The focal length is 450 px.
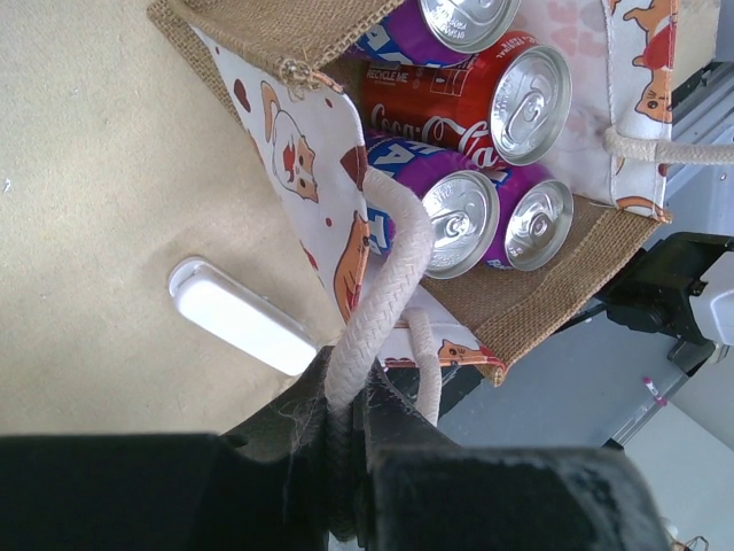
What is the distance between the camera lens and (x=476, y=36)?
0.179m

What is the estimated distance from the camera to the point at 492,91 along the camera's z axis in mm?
198

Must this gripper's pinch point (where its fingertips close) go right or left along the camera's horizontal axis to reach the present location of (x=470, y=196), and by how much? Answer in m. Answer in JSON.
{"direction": "right", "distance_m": 0.055}

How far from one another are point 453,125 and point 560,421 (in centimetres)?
56.4

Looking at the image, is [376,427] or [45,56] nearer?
[376,427]

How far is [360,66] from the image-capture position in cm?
27.3

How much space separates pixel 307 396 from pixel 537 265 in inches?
7.85

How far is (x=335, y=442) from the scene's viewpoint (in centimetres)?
9.3

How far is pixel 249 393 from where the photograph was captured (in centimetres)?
34.2

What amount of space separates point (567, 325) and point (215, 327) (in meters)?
0.417

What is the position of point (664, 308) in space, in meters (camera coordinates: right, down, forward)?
(0.238, 0.023, 0.360)

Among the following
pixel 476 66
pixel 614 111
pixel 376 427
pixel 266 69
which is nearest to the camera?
pixel 376 427

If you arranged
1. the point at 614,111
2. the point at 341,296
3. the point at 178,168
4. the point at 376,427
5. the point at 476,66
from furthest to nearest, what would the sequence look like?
1. the point at 178,168
2. the point at 614,111
3. the point at 476,66
4. the point at 341,296
5. the point at 376,427

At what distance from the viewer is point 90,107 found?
0.716ft

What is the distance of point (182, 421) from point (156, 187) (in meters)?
0.172

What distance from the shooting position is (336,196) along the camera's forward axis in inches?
5.97

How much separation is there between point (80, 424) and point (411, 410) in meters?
0.284

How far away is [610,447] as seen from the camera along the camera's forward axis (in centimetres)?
75.8

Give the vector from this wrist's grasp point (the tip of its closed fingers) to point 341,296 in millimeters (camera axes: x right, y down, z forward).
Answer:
(-4, -18, 24)

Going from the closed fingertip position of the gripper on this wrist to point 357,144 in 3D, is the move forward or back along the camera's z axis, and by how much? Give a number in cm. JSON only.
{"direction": "back", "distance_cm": 1.9}

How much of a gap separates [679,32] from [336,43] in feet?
1.517

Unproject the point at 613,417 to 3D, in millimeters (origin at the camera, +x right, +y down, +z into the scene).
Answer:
(406, 232, 746)

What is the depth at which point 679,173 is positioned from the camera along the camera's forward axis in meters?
0.522

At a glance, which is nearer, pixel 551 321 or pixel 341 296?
pixel 341 296

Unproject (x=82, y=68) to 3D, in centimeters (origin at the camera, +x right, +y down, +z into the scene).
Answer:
(-13.9, -10.1, 21.1)

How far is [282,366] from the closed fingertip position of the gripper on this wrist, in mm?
162

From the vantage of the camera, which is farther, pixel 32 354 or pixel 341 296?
pixel 32 354
